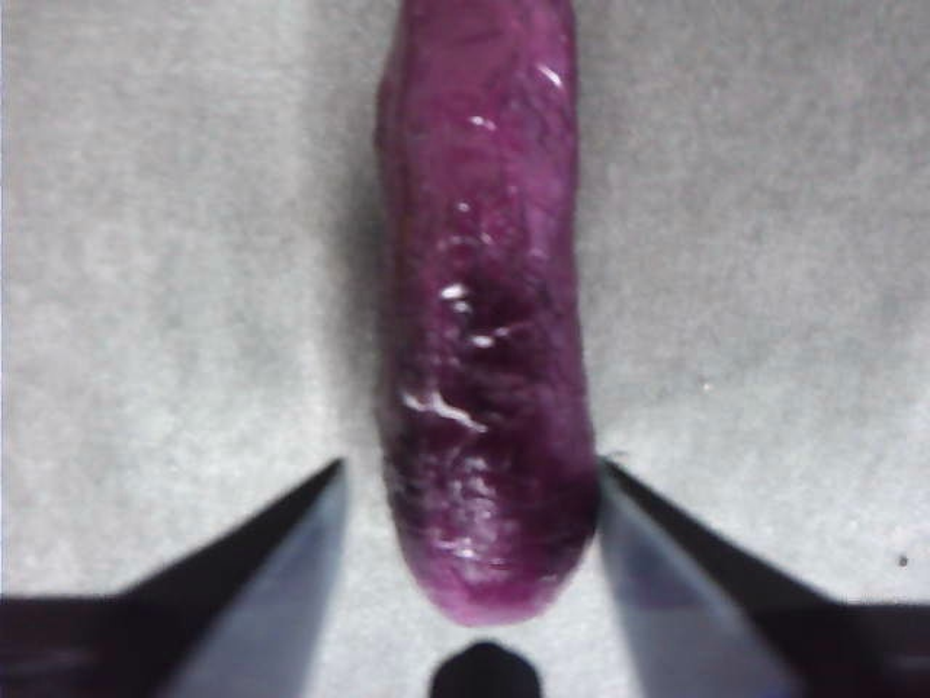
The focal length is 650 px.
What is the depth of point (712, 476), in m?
0.154
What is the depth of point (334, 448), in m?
0.154
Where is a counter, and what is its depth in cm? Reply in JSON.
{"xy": [162, 247], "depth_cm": 14.3}
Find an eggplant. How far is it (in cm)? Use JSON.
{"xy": [483, 322], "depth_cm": 10.6}
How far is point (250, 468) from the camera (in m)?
0.156
